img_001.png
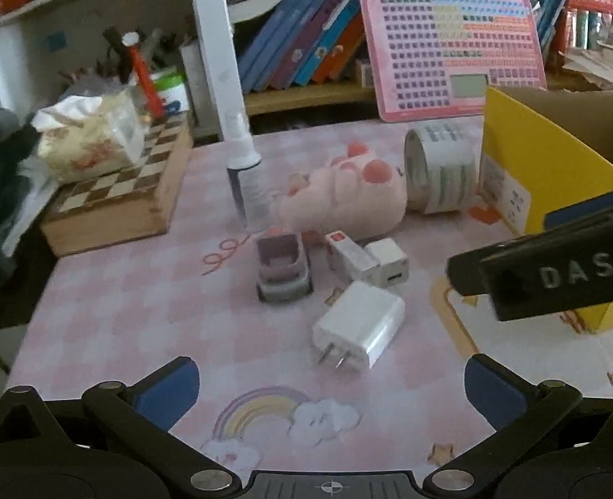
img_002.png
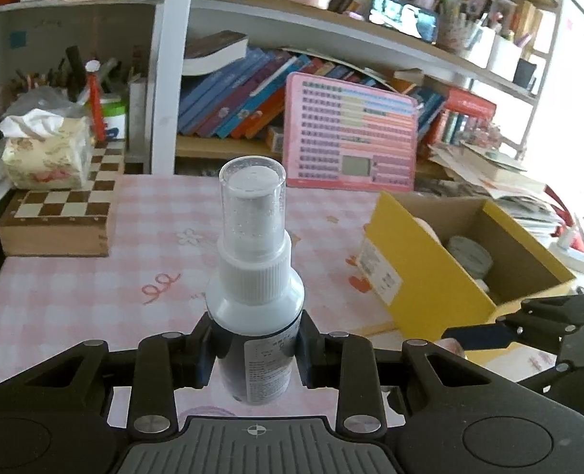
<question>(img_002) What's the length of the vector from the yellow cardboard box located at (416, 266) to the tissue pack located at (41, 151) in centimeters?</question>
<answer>Around 47.2cm</answer>
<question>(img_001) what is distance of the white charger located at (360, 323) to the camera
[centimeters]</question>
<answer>Around 25.6cm</answer>
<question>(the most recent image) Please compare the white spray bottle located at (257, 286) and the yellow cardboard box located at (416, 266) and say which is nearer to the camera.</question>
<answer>The white spray bottle</answer>
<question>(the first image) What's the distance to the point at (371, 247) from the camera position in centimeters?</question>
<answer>Around 31.7cm</answer>
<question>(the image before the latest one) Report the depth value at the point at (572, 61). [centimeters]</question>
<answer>Around 59.3cm</answer>
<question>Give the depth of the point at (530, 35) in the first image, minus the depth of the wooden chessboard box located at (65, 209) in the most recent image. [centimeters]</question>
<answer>19.7cm</answer>
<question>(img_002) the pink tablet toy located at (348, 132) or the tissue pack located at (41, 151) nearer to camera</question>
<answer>The tissue pack</answer>
